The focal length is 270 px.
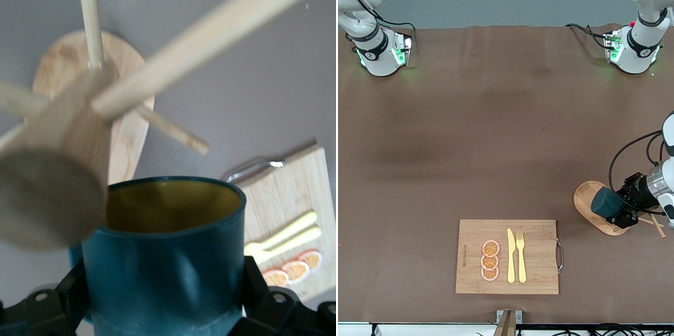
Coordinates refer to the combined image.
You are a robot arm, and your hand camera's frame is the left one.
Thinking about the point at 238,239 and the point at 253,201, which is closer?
the point at 238,239

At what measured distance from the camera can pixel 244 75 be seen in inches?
13.35

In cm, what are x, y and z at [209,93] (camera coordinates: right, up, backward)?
(5.2, 9.5, -34.3)

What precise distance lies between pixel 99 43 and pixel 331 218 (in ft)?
1.45

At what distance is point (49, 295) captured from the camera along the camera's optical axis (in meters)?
0.11

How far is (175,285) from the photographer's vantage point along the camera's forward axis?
0.329 ft

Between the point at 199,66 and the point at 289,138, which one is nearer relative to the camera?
the point at 199,66

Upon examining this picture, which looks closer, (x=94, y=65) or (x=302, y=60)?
(x=94, y=65)

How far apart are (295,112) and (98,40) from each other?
27.0cm

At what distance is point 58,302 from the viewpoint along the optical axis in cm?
10.9

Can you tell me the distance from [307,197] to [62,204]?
1.393 ft

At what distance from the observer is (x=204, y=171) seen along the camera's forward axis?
0.39m

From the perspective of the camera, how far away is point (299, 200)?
1.368 feet

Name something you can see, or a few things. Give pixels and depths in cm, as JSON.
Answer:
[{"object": "cup", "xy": [169, 266], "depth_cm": 9.8}]

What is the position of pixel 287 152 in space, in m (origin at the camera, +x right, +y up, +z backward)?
(0.179, 0.023, -0.396)

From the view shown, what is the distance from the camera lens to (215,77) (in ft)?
1.10

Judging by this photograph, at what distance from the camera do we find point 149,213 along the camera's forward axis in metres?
0.16

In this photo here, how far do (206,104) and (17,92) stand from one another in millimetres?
220
